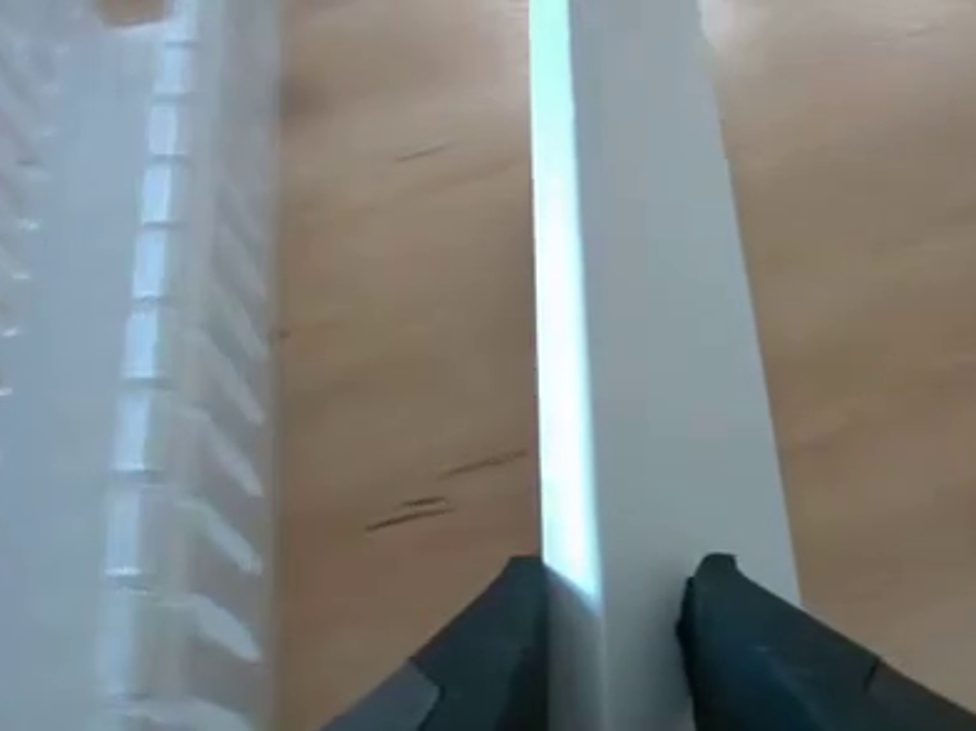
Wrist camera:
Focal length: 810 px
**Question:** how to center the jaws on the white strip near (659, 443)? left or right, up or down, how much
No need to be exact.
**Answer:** Right: 1 cm, then up: 2 cm.

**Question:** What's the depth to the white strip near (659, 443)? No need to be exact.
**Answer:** 10 cm.

